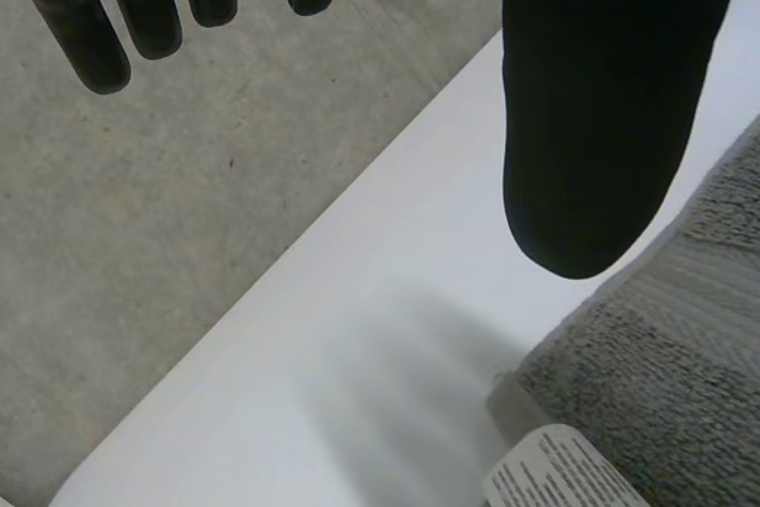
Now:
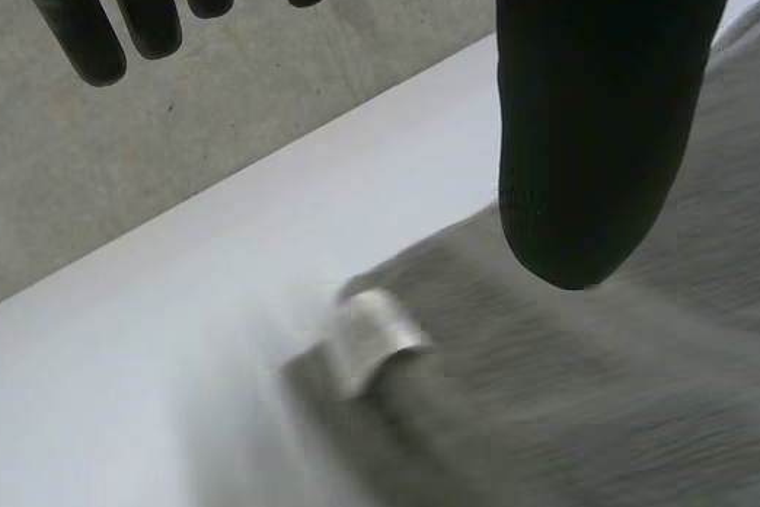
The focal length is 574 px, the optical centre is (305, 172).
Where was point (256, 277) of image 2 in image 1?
[417, 343]
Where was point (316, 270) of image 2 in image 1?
[498, 316]
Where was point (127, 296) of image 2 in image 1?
[257, 400]
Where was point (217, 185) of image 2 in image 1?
[307, 233]
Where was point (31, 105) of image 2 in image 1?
[82, 207]
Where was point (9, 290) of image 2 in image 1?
[116, 416]
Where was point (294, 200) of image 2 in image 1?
[414, 228]
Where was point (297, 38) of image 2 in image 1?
[346, 44]
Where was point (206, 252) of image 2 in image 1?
[331, 321]
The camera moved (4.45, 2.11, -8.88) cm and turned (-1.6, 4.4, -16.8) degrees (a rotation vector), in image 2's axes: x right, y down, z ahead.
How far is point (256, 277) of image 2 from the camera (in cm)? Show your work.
Match in image 1: (417, 343)
Lens distortion: small
Without the rotation = (417, 343) rotated by (1.6, -4.4, 16.8) degrees = (321, 343)
Parallax in y = 343 − 277 = 66 px
Pixels from centre = 343 − 172 = 171 px
Depth = (focal length × move down − pixels from centre × move ahead) / parallax = (574 × 2.11 − 171 × (-8.88)) / 66 = (1211.14 − (-1518.48)) / 66 = 2729.62 / 66 = 41.4 cm
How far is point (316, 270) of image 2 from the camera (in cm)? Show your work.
Match in image 1: (498, 316)
Lens distortion: small
Without the rotation = (498, 316) rotated by (1.6, -4.4, 16.8) degrees = (404, 339)
Parallax in x = 404 − 316 = 88 px
Pixels from centre = 404 − 305 = 99 px
Depth = (focal length × move right − pixels from centre × move ahead) / parallax = (574 × 4.45 − 99 × (-8.88)) / 88 = (2554.3 − (-879.12)) / 88 = 3433.42 / 88 = 39.0 cm
